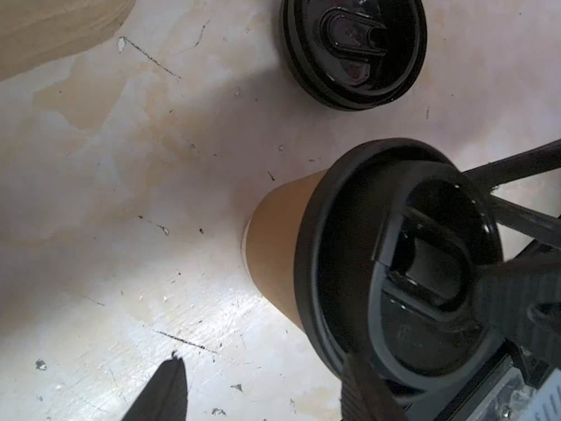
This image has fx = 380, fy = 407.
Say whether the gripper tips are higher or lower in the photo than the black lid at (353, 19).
Lower
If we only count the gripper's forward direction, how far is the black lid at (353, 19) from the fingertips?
18.3 cm
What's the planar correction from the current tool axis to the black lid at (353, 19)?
Right: 5.8 cm; up: 6.1 cm
